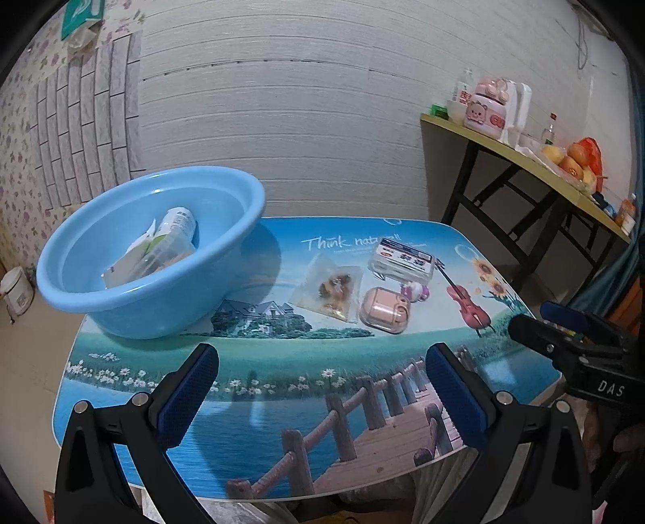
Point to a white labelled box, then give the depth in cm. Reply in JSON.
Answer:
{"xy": [403, 259], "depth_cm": 28.5}

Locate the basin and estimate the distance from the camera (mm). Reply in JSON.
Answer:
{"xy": [226, 201], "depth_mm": 276}

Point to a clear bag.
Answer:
[329,287]

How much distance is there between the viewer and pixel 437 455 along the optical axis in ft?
0.448

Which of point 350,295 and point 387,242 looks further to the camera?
point 387,242

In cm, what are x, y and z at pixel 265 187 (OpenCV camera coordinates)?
(-18.4, -28.1, 75.9)

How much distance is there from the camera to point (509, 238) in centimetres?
53.6

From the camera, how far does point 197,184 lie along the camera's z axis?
11.25 inches

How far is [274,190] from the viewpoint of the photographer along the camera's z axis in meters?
0.773

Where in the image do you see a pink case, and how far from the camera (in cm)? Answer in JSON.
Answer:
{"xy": [385, 308], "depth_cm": 22.0}

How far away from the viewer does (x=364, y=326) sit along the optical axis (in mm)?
234

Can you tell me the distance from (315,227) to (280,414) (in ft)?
0.889

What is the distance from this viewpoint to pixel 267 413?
159 mm

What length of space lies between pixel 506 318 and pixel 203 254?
1.133 ft

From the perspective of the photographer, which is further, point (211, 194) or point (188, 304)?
point (211, 194)

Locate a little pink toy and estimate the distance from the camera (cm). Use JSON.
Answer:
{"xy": [415, 290], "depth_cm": 25.3}

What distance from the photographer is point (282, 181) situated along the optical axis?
2.477 feet

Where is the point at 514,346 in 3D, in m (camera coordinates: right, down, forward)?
(0.232, 0.088, 0.223)

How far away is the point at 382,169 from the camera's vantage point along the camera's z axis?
0.775 m

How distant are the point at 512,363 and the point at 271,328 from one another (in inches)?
10.45

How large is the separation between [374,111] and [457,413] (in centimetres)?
79.3

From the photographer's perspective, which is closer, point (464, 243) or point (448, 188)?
point (464, 243)

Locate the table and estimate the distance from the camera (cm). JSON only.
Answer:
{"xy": [258, 399], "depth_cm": 16.7}
